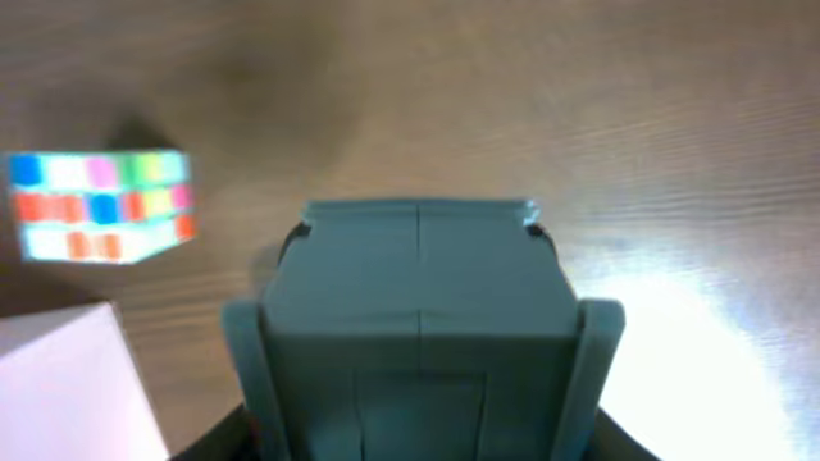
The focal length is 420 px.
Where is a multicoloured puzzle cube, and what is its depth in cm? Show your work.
Location: (104, 204)
Endpoints: (100, 152), (103, 261)
Size in the image = sqrt((103 - 100)^2 + (261 - 152)^2) = 109 px
True size: about 5.7 cm
Distance from the camera = focal length * true size / size in the image = 420 * 5.7 / 109 = 22.0 cm
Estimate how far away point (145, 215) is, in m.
0.224
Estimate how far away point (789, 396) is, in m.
0.254
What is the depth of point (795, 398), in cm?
25.4
